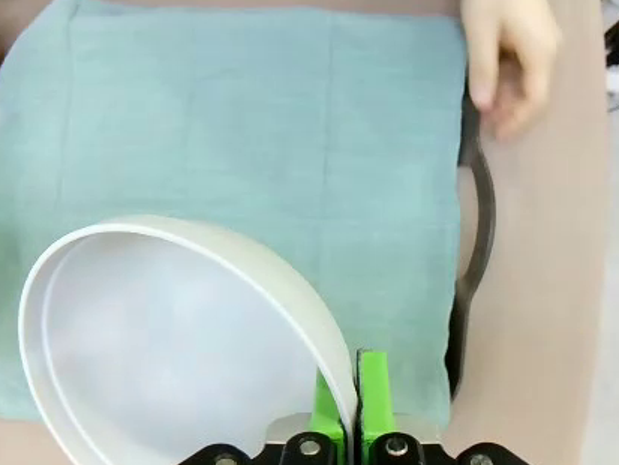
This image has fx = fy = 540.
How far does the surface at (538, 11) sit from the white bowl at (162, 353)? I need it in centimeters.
32.5 centimetres

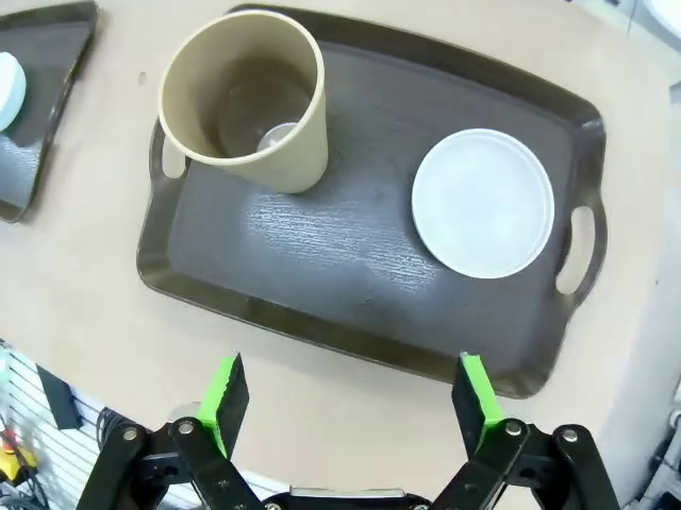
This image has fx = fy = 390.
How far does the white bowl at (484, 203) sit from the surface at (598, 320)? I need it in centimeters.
17.4 centimetres

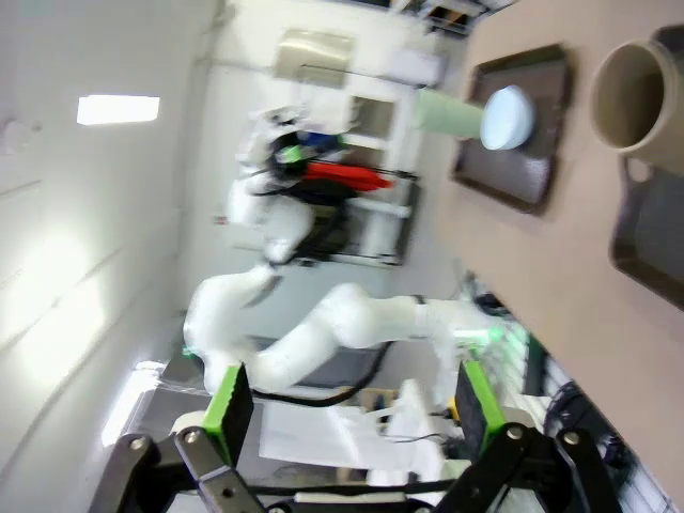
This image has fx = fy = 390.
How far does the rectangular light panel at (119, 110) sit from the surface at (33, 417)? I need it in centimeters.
201.0 centimetres

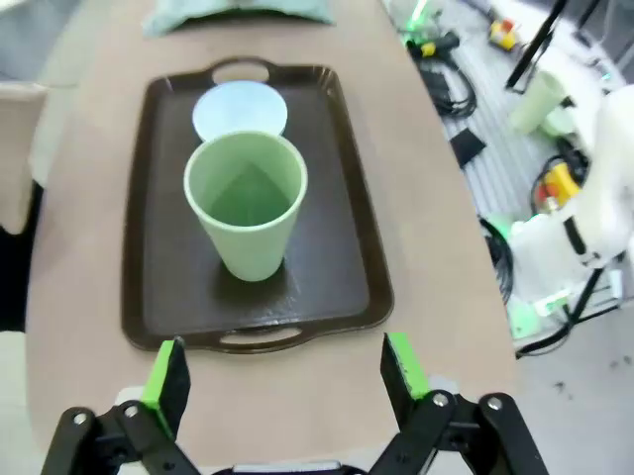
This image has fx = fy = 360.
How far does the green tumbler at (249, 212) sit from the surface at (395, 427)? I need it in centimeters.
27.4 centimetres

